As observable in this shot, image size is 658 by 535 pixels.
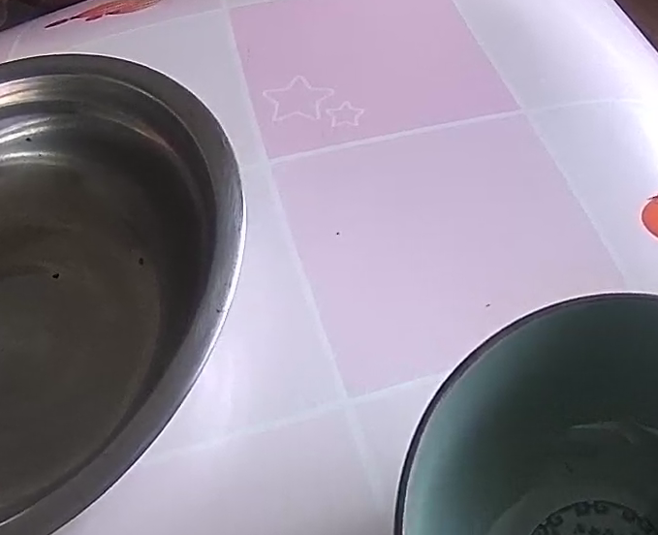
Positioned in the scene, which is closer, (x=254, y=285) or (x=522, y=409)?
(x=522, y=409)

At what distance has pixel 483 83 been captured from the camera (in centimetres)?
28.8

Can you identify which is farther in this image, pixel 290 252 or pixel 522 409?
pixel 290 252

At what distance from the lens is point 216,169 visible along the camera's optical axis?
19.8cm

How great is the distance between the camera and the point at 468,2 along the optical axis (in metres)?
0.326

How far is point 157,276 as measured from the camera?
0.729 ft

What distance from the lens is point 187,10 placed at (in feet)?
1.058

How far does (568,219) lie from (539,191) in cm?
1.6

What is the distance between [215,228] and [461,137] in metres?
0.119

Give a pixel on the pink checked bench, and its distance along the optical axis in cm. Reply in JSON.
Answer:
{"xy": [422, 223], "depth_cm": 24.5}

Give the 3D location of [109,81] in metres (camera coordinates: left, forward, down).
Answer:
(0.074, 0.229, -0.063)

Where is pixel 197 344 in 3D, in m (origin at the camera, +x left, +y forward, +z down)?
(0.031, 0.165, 0.017)

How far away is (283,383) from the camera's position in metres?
0.212

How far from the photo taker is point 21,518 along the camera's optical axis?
142 mm

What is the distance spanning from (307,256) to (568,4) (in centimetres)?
20.8

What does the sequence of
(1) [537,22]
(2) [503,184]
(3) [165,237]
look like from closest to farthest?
1. (3) [165,237]
2. (2) [503,184]
3. (1) [537,22]

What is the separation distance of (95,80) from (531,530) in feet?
0.633

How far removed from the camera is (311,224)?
24.6 cm
